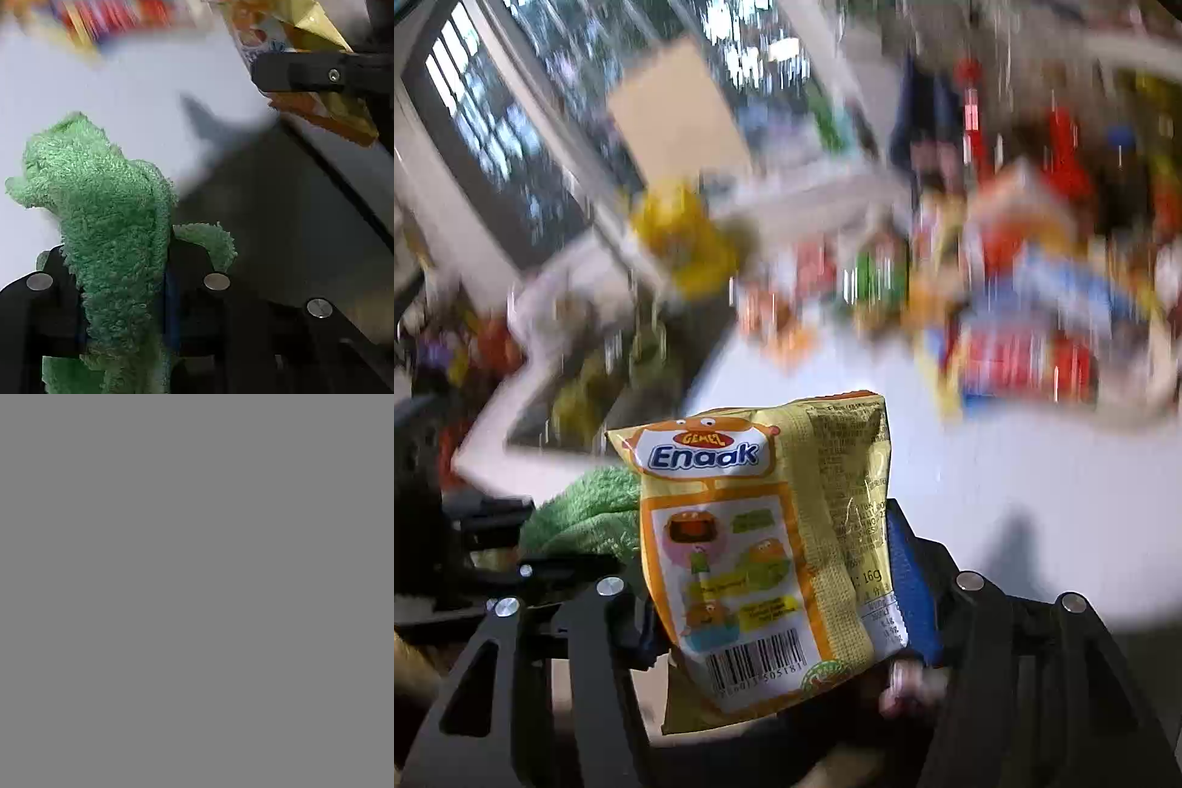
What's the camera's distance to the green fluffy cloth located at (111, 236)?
about 3.4 inches

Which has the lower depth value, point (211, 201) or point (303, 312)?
point (303, 312)

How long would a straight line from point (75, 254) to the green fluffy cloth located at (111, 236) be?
about 0.4 inches

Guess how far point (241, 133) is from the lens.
about 14.3 inches

